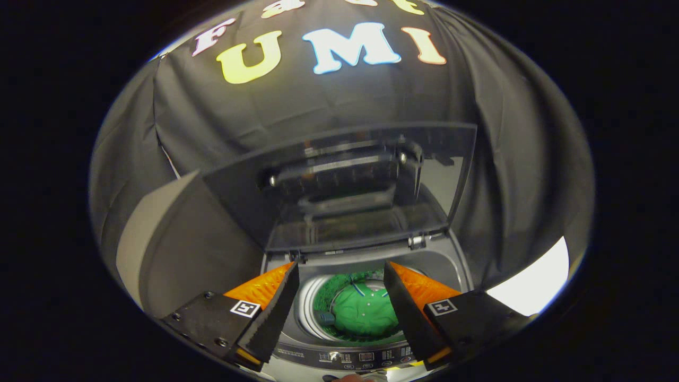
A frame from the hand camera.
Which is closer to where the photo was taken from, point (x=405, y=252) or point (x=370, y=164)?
point (x=370, y=164)
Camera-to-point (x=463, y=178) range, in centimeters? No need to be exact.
22 centimetres
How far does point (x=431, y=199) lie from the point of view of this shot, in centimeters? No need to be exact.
24 centimetres
